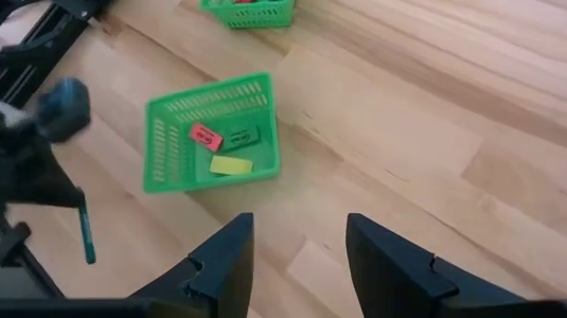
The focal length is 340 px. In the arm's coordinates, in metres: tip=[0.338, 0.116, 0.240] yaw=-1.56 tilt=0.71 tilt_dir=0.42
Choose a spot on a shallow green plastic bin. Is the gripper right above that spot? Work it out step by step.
Shallow green plastic bin: pixel (177, 163)
Where the gripper would land: (363, 253)
Offset right in the image ~ -0.213 m
Offset up in the image ~ 0.109 m
Image right, in the arm's axes = (cos(yaw), sin(yaw)) = (cos(-1.56), sin(-1.56)) = (0.011, -1.000)
Image up, in the arm's axes = (-sin(yaw), cos(yaw)) = (1.000, 0.011)
Move = offset right * image right + offset up * image up = -0.213 * (0.011, -1.000) + 0.109 * (1.000, 0.011) = (0.107, 0.214) m
New position = tip + move = (0.338, 0.116) + (0.107, 0.214) = (0.445, 0.330) m
Distance to move = sqrt(0.107**2 + 0.214**2) = 0.239 m
Lined up (within 0.02 m)? 0.239 >= 0.02, so no
